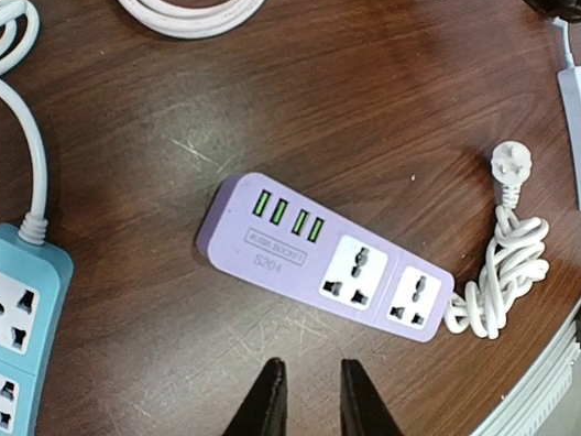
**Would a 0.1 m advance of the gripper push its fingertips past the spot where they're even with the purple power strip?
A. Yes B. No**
A

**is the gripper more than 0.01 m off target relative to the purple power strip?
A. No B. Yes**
B

